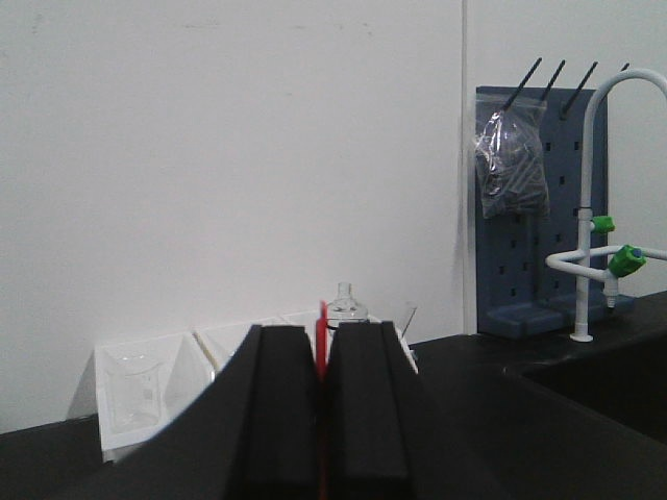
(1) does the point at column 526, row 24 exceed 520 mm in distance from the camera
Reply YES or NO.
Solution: YES.
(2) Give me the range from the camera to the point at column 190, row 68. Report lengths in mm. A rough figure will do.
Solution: Approximately 857 mm.
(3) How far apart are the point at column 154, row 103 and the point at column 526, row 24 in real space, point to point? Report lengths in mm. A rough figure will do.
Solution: Approximately 833 mm.
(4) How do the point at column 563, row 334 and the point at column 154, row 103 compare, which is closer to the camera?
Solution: The point at column 154, row 103.
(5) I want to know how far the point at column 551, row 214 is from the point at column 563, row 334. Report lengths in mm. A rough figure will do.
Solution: Approximately 281 mm.
